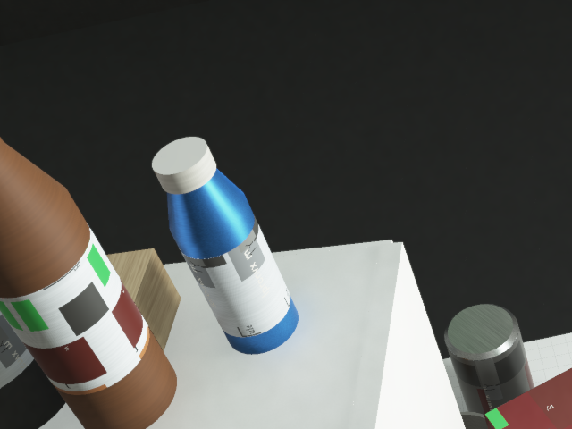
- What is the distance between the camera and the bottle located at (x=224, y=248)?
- 0.52 m
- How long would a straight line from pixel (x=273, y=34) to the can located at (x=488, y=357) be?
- 2.43 m
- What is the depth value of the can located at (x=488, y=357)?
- 0.86 m
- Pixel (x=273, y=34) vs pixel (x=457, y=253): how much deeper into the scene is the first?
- 1.01 m
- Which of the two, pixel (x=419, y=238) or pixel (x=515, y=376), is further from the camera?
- pixel (x=419, y=238)
